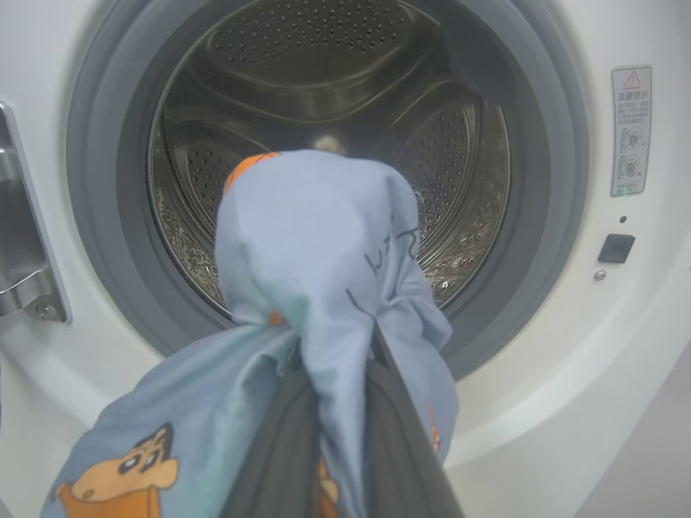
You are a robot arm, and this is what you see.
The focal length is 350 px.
What depth does the camera see the spot at pixel <550, 243> at in cm? Tell me briefly. -> About 24.5 cm from the camera.
At which pixel can you see the white front-loading washing machine, and how far away, in cm? -> <668, 345>, 27.2 cm
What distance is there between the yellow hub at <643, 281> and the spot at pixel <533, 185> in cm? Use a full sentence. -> I can't answer that: there isn't a yellow hub in the photo.
